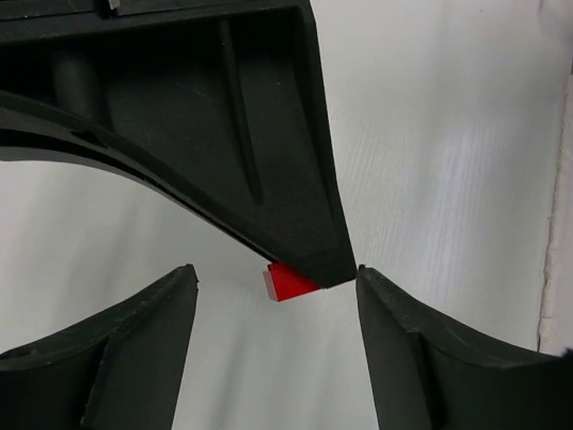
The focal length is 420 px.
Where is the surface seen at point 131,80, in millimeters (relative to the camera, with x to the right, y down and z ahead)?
(-40, -35, 109)

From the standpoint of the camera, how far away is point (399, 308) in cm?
10.0

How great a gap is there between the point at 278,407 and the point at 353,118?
238mm

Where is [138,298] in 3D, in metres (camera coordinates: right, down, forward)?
(-0.039, 0.022, 0.111)

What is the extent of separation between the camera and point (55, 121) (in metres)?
0.098

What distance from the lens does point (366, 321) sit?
132 mm

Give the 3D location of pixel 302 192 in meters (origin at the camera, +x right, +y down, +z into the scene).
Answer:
(0.005, -0.006, 0.121)

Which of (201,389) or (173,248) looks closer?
(201,389)

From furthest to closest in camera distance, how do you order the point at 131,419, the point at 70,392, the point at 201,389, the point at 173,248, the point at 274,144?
the point at 173,248
the point at 201,389
the point at 274,144
the point at 131,419
the point at 70,392

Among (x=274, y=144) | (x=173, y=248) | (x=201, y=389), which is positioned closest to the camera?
(x=274, y=144)

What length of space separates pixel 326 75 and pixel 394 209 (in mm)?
131

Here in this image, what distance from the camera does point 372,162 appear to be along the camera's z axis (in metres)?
0.346

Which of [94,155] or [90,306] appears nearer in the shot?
[94,155]

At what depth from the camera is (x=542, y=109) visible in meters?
0.361

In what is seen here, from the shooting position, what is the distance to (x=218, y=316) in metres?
0.315

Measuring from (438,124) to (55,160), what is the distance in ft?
0.999

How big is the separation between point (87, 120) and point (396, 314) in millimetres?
87

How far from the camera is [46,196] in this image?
0.334 meters

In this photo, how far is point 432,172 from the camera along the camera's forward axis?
34.5 centimetres

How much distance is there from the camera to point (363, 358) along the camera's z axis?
1.015 feet

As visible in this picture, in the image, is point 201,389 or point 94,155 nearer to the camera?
point 94,155

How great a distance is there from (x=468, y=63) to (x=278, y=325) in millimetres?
283

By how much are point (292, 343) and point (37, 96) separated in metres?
0.251
